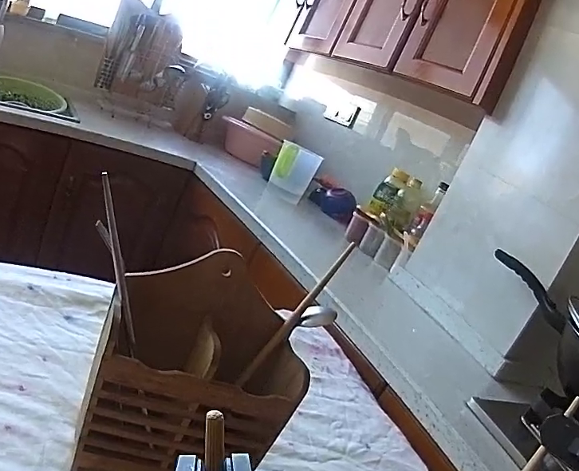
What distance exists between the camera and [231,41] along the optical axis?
2.022 metres

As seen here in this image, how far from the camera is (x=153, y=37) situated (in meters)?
1.531

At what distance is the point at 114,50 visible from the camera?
58.86 inches

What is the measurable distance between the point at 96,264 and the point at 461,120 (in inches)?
44.88

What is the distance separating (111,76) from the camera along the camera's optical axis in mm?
1518

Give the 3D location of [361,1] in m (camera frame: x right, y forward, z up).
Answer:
(0.245, 1.412, 0.735)

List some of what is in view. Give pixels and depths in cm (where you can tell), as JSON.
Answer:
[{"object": "metal spoon", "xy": [316, 319]}, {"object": "stove", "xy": [514, 428], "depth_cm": 65.6}, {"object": "wooden utensil holder", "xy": [184, 403], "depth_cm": 31.7}]

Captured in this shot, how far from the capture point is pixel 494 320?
91.6cm

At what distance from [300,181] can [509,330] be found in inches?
29.68

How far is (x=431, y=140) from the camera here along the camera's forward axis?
4.819 ft

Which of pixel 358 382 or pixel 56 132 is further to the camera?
pixel 56 132

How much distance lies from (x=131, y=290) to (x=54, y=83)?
5.053ft

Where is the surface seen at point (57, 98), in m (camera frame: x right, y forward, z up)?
(-0.695, 1.384, 0.459)

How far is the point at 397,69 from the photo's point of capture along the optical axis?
1236mm

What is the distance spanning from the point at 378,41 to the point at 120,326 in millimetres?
1240

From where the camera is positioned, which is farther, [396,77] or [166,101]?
[166,101]

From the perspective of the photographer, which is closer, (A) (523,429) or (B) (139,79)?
(A) (523,429)

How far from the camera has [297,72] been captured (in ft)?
7.194
